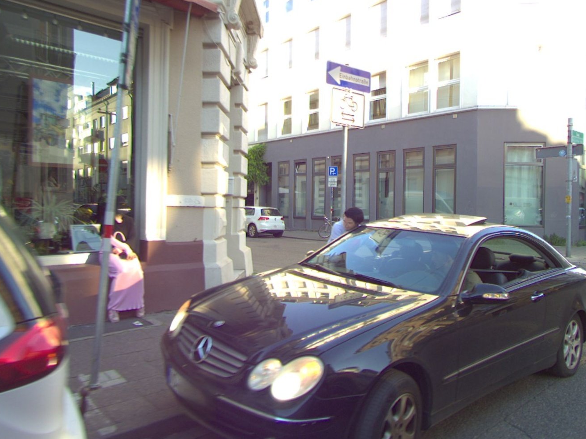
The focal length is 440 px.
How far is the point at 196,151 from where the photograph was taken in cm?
609

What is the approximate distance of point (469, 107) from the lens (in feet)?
57.2

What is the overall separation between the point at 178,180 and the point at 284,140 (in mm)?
20119

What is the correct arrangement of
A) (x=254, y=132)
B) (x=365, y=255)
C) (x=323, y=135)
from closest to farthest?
(x=365, y=255), (x=323, y=135), (x=254, y=132)

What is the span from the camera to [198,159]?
6130 mm

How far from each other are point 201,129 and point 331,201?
55.8 feet

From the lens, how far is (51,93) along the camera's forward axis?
17.8ft

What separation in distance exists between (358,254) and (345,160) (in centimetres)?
1908

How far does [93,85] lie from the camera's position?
18.8ft

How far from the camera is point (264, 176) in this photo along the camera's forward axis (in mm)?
27086

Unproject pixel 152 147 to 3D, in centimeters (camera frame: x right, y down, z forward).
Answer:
(-185, -91, 571)

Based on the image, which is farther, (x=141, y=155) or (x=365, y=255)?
(x=141, y=155)

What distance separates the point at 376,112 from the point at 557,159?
1096 centimetres

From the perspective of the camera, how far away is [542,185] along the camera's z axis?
1752 cm

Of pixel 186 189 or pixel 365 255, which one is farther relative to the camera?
pixel 186 189

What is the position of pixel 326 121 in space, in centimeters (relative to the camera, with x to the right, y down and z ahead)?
(174, -496, 2310)

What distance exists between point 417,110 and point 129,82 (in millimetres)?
17511

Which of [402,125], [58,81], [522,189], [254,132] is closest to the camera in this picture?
[58,81]

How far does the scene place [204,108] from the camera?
6112mm

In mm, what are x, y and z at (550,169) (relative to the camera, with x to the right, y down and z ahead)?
(9795, -1843, 17129)

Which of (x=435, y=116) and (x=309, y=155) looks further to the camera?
(x=309, y=155)

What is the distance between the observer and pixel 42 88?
532 cm

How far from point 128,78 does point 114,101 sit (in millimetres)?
3848
